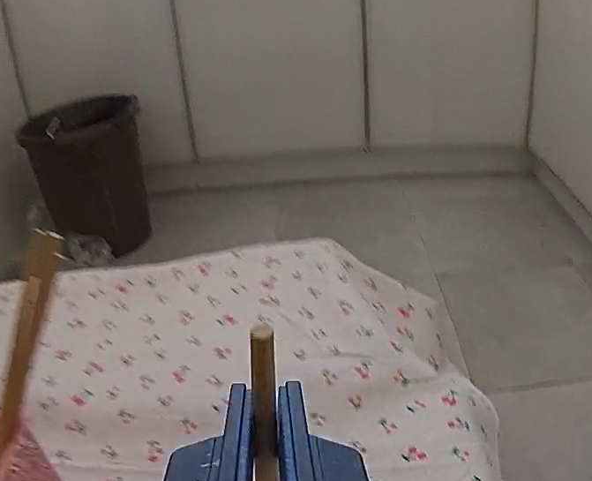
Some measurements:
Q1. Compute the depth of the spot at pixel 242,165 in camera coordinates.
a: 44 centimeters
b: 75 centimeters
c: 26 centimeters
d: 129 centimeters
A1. d

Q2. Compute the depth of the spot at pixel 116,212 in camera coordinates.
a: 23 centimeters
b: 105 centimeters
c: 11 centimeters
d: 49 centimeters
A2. b

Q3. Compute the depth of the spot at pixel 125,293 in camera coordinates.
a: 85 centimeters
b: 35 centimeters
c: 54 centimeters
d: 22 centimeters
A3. c

